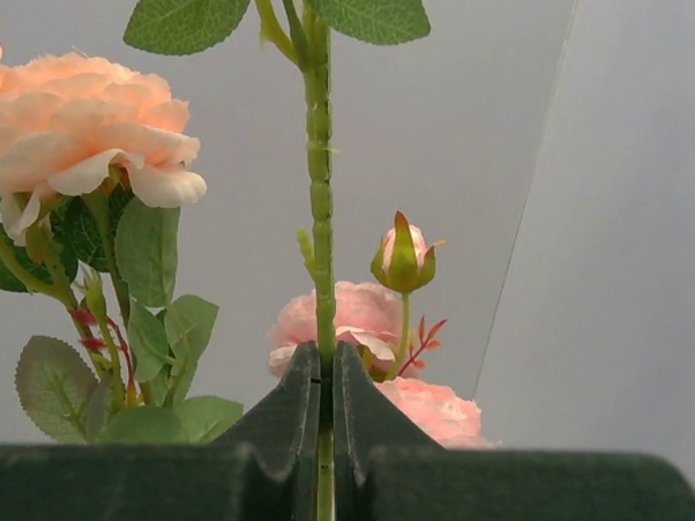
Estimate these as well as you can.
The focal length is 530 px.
**Question:** Distance of the surface at (109, 431) relative to the surface at (42, 185) in centimeters? Round it.
**Answer:** 8

**Question:** Guess how far the surface at (155, 381) is from the lens. In centimeters, please. Round it.
**Answer:** 19

**Question:** Would you say the surface at (42, 185) or the surface at (208, 419) is farther from the camera?
**Answer:** surface at (208, 419)

**Question:** What's the camera's distance to the surface at (556, 178) in centimeters? Round it.
**Answer:** 50

